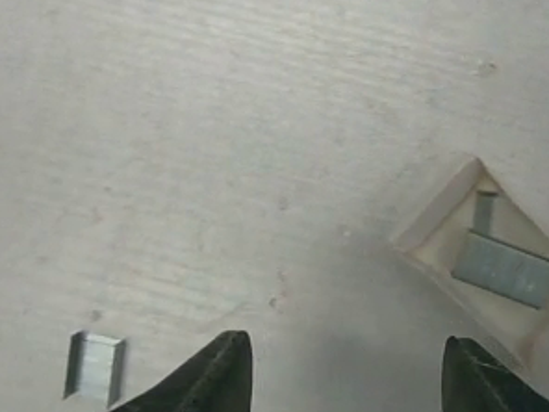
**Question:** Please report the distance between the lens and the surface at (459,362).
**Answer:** ~125 mm.

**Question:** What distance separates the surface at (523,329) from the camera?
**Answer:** ~183 mm.

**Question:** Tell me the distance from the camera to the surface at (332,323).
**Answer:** ~192 mm.

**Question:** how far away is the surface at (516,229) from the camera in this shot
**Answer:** ~182 mm.

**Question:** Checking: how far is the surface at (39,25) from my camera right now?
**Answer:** ~201 mm.

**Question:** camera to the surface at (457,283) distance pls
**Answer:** ~185 mm.

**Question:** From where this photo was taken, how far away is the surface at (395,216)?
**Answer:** ~187 mm.

